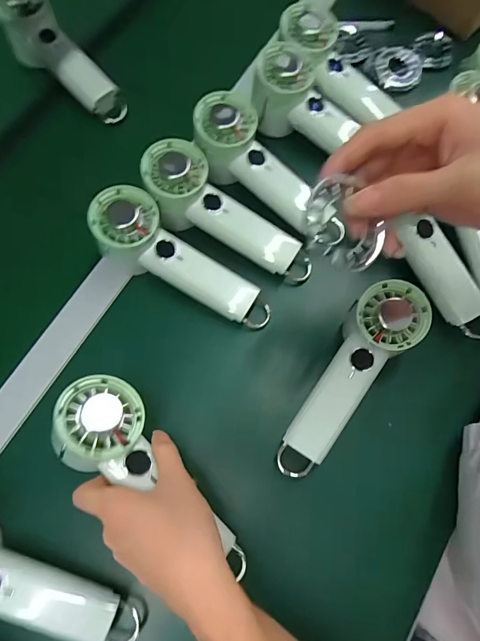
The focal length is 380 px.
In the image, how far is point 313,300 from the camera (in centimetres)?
42.4

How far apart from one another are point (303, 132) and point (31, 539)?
1.702 feet

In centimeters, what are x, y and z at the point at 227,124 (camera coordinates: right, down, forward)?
(-1.4, -19.4, 42.0)

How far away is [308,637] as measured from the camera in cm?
28.9

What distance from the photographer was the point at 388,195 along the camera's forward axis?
0.813ft

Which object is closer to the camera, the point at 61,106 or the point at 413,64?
the point at 413,64

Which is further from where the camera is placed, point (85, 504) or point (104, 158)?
point (104, 158)

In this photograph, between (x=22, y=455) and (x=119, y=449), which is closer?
(x=119, y=449)

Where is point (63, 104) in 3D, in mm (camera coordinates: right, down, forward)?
(-255, -301, 589)

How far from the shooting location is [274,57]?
452 millimetres

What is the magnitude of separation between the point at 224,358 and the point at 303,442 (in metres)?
0.146

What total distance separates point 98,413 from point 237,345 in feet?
0.636

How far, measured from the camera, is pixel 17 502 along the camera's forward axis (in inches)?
13.75

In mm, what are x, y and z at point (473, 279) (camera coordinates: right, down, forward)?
(234, -37, 395)

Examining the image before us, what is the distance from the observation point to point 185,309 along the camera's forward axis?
1.390ft

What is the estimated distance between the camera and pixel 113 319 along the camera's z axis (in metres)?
0.410

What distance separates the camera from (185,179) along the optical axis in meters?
0.397

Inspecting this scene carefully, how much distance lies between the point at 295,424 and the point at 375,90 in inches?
16.13

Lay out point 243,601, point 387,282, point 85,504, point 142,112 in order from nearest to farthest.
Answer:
point 243,601 → point 85,504 → point 387,282 → point 142,112

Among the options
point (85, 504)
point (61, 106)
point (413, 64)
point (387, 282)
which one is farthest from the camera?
point (61, 106)

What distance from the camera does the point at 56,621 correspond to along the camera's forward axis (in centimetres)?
26.6

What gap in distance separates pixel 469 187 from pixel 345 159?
0.244ft

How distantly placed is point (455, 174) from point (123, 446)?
0.280 meters
